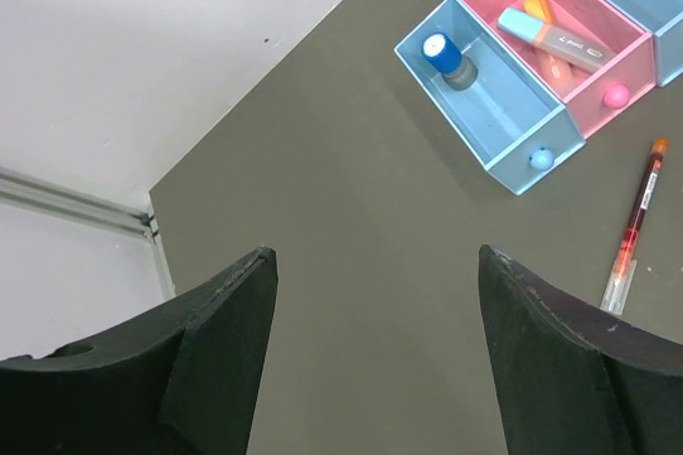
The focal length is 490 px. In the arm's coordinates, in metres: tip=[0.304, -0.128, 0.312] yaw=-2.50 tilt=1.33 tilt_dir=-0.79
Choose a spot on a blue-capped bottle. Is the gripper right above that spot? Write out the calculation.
Blue-capped bottle: pixel (459, 71)
Where the gripper would land: (571, 353)
Gap right in the picture ≈ -0.055 m
Gap up in the picture ≈ 0.259 m
Picture right, in the arm's axes = (cos(yaw), sin(yaw)) = (cos(-2.50), sin(-2.50)) = (-0.801, -0.598)
Picture up, in the arm's axes = (-sin(yaw), cos(yaw)) = (0.598, -0.801)
Move = gap right × picture right + gap up × picture up = -0.055 × (-0.801, -0.598) + 0.259 × (0.598, -0.801) = (0.199, -0.175) m
Goal = tip + move = (0.304, -0.128) + (0.199, -0.175) = (0.503, -0.303) m
Distance to move = √(0.199² + (-0.175)²) = 0.265 m
Lined up (within 0.02 m)? 0.265 ≥ 0.02, so no
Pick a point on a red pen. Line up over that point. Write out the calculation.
Red pen: pixel (624, 266)
Where the gripper would land: (571, 353)
Gap right in the picture ≈ 0.049 m
Gap up in the picture ≈ 0.059 m
Picture right, in the arm's axes = (cos(yaw), sin(yaw)) = (cos(-2.50), sin(-2.50)) = (-0.801, -0.598)
Picture up, in the arm's axes = (-sin(yaw), cos(yaw)) = (0.598, -0.801)
Move = gap right × picture right + gap up × picture up = 0.049 × (-0.801, -0.598) + 0.059 × (0.598, -0.801) = (-0.004, -0.077) m
Goal = tip + move = (0.304, -0.128) + (-0.004, -0.077) = (0.300, -0.205) m
Distance to move = √((-0.004)² + (-0.077)²) = 0.077 m
Already lined up (within 0.02 m)? 0.077 ≥ 0.02, so no
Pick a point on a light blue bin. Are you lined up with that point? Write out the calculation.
Light blue bin: pixel (514, 125)
Where the gripper would land: (571, 353)
Gap right in the picture ≈ -0.016 m
Gap up in the picture ≈ 0.202 m
Picture right, in the arm's axes = (cos(yaw), sin(yaw)) = (cos(-2.50), sin(-2.50)) = (-0.801, -0.598)
Picture up, in the arm's axes = (-sin(yaw), cos(yaw)) = (0.598, -0.801)
Move = gap right × picture right + gap up × picture up = -0.016 × (-0.801, -0.598) + 0.202 × (0.598, -0.801) = (0.134, -0.152) m
Goal = tip + move = (0.304, -0.128) + (0.134, -0.152) = (0.438, -0.280) m
Distance to move = √(0.134² + (-0.152)²) = 0.203 m
Lined up (within 0.02 m)? 0.203 ≥ 0.02, so no
